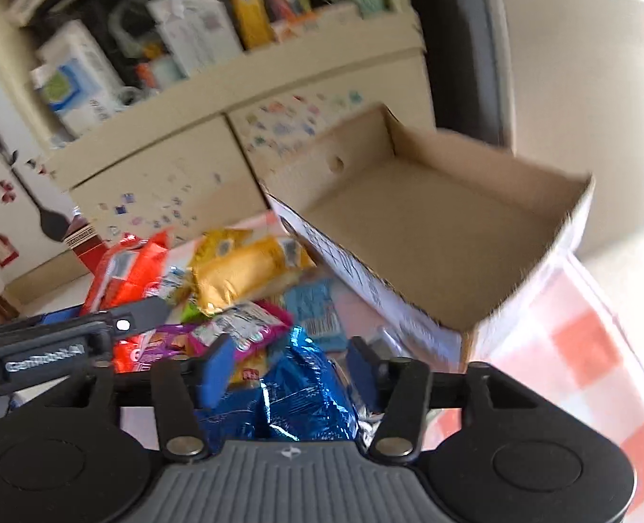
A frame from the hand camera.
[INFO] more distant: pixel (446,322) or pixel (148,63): pixel (148,63)
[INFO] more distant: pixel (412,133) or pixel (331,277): pixel (412,133)
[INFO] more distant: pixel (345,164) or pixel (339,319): pixel (345,164)
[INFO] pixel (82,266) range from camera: 41.2 in
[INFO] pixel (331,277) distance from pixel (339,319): 2.1 in
